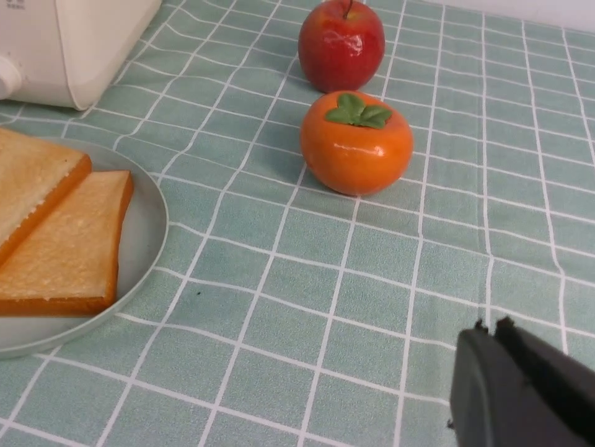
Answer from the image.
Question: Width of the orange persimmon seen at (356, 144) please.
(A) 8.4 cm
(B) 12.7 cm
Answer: (A) 8.4 cm

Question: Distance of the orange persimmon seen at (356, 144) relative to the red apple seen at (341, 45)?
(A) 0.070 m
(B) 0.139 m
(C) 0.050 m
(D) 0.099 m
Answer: (B) 0.139 m

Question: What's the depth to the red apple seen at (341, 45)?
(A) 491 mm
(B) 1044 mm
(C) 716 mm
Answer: (A) 491 mm

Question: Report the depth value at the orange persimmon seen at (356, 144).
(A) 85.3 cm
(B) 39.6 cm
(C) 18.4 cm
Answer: (B) 39.6 cm

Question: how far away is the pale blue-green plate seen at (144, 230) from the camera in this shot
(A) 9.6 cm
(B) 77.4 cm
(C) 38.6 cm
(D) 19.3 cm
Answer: (C) 38.6 cm

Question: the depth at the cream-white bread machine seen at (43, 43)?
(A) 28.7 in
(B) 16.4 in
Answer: (B) 16.4 in

